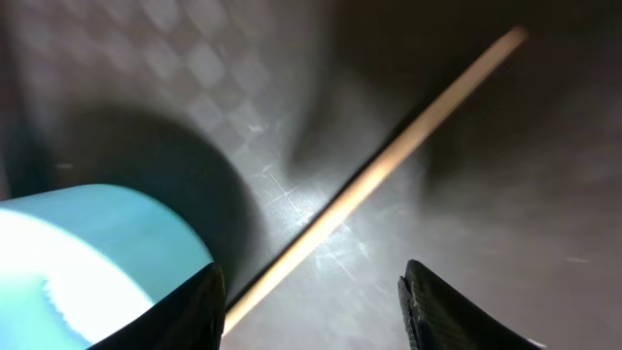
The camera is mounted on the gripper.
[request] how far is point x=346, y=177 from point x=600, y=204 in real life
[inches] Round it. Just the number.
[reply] 3
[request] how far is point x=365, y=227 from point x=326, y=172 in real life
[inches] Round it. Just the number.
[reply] 1
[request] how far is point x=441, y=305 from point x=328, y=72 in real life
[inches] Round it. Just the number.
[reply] 3
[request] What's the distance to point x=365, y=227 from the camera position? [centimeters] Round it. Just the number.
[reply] 13
